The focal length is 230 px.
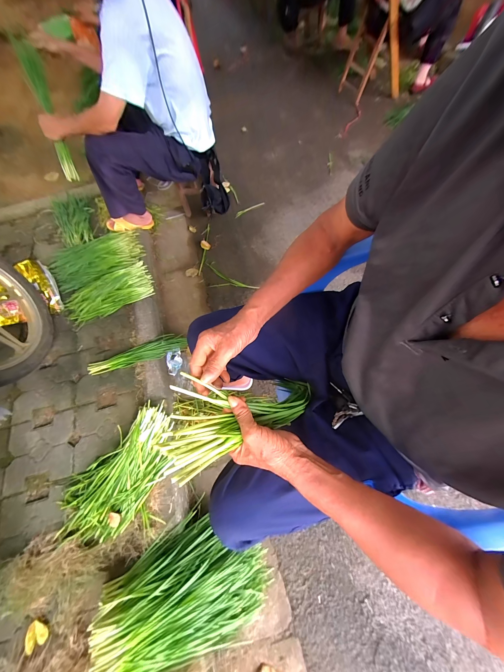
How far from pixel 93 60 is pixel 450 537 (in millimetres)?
1654

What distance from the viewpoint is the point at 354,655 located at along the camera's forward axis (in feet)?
2.125

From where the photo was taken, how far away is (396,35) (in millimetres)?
1370

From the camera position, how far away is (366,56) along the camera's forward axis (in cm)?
163.4

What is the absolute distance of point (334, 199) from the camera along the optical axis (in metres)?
1.311

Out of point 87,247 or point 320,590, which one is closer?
point 320,590

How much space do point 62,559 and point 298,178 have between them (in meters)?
2.046

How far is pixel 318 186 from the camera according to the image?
136.3cm

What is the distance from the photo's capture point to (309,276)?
1.349 ft

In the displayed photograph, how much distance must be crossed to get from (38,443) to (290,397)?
0.988 metres

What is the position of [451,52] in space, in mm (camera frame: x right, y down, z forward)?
(1426, -2026, 1622)

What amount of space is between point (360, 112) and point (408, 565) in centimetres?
233.8

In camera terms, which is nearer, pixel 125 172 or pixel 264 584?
pixel 264 584

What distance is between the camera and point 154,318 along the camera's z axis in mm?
1022

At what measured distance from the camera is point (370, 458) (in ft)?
1.249

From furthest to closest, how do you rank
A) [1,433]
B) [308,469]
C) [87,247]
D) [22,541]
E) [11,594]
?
[87,247], [1,433], [22,541], [11,594], [308,469]

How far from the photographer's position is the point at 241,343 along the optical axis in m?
0.360

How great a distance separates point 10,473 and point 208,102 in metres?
1.635

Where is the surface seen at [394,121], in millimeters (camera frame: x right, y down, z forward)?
(960, -1446, 1531)

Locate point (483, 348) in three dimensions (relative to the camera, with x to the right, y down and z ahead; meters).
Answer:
(0.183, 0.010, 0.179)

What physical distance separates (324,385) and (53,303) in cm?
125.6

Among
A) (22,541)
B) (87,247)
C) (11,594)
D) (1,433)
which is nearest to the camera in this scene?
(11,594)

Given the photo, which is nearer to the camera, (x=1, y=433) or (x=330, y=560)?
(x=330, y=560)
